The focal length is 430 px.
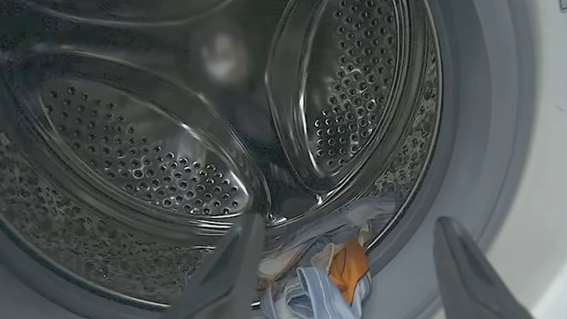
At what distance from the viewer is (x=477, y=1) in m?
0.192

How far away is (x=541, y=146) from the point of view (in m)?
0.231

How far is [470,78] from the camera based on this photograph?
22.6cm

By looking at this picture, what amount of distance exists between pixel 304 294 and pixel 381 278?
0.058 m

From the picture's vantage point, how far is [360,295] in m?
0.297

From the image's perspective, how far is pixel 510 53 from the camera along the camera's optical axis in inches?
7.96

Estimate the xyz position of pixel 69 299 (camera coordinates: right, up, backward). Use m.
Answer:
(-0.133, -0.088, -0.292)

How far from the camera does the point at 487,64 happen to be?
208 millimetres

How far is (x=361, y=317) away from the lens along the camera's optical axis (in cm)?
28.6

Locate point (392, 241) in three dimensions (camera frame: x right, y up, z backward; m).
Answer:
(0.079, -0.061, -0.310)

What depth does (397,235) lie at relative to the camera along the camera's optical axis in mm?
308

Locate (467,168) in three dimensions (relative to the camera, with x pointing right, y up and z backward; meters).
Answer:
(0.109, -0.005, -0.247)

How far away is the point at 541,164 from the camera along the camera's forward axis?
9.31 inches

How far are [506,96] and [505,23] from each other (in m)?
0.038
